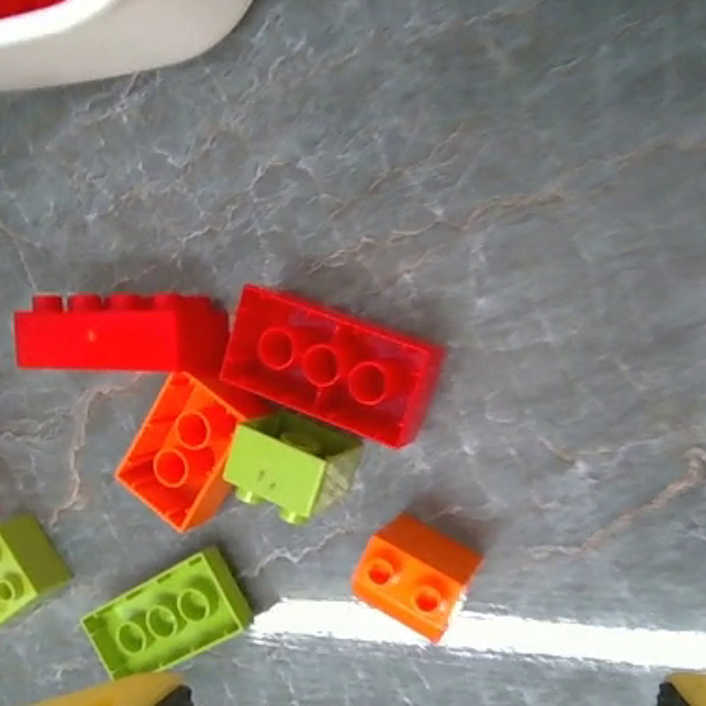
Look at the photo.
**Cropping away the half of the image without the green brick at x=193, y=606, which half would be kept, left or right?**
left

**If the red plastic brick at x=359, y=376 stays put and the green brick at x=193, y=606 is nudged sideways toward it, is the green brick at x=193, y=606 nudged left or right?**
right

